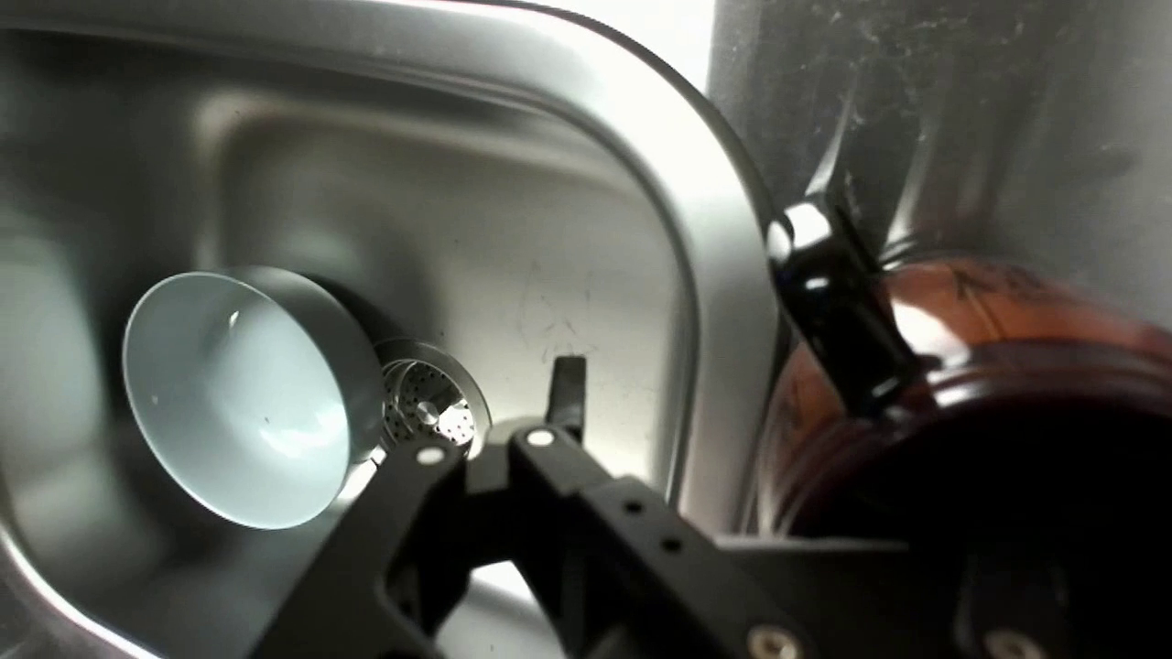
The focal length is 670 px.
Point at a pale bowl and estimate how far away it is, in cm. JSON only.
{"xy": [230, 394], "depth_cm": 50.0}
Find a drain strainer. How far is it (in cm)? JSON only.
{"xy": [426, 407], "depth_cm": 46.3}
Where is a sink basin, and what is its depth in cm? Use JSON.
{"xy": [641, 137], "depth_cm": 20.7}
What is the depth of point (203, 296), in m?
0.448
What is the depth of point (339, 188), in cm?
43.3
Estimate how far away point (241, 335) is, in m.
0.485
